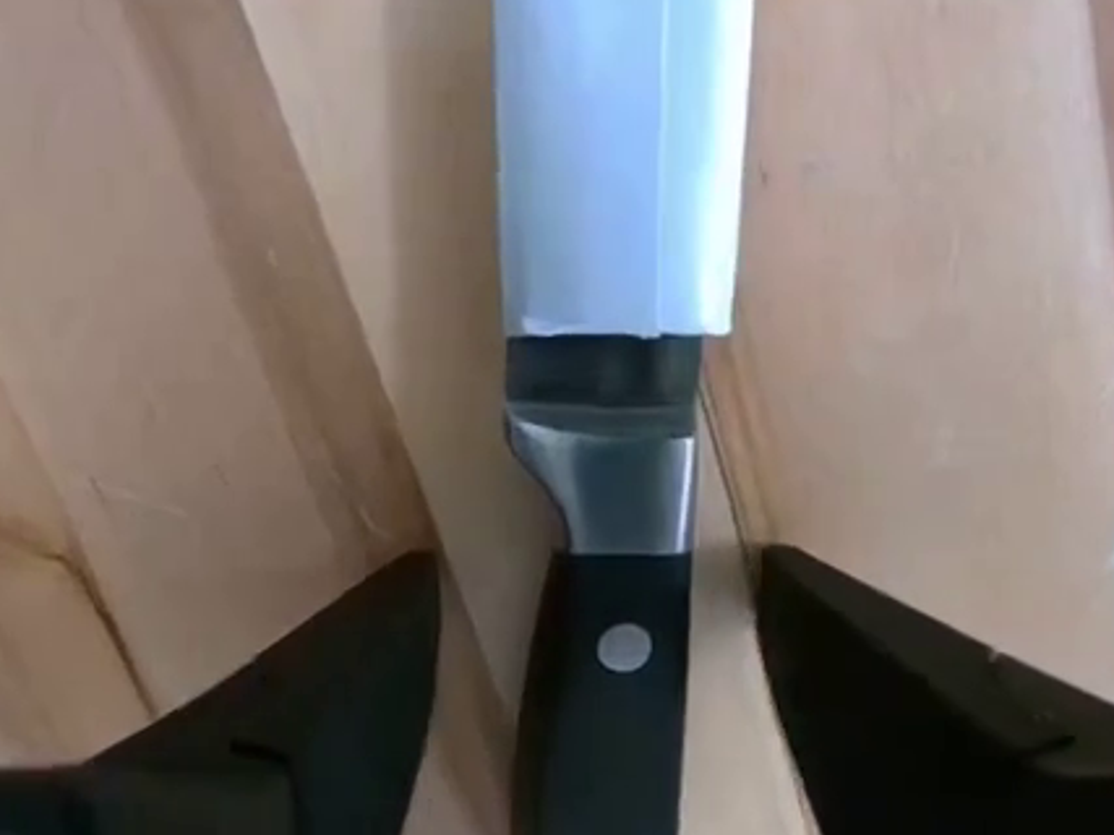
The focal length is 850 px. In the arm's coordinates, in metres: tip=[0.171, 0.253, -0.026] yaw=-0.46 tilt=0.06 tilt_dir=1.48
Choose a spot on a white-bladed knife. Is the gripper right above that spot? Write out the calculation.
White-bladed knife: at (603, 656)
Spot straight below the gripper: (610, 580)
Error right in the image ≈ -0.002 m
Error up in the image ≈ 0.004 m
Image right, in the arm's axes = (cos(yaw), sin(yaw)) = (cos(-0.46), sin(-0.46)) = (0.896, -0.444)
Image up, in the arm's axes = (-sin(yaw), cos(yaw)) = (0.444, 0.896)
Move = error right × image right + error up × image up = -0.002 × (0.896, -0.444) + 0.004 × (0.444, 0.896) = (0.000, 0.004) m
Target = tip + move = (0.171, 0.253) + (0.000, 0.004) = (0.171, 0.257) m
Length of the move = √(0.000² + 0.004²) = 0.004 m
Lined up (within 0.02 m)? 0.004 < 0.02, so yes
